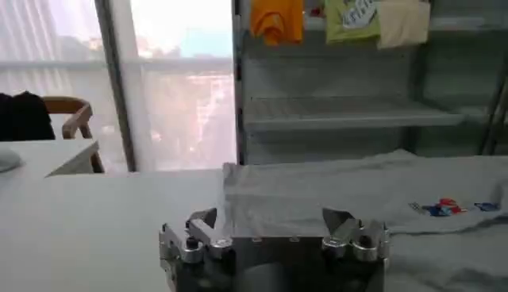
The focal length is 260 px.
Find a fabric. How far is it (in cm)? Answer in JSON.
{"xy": [275, 15], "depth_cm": 88.2}
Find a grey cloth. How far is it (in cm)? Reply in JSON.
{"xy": [448, 256], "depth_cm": 27.7}
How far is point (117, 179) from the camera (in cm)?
44.5
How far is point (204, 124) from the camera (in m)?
1.619
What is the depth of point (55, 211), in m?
0.362
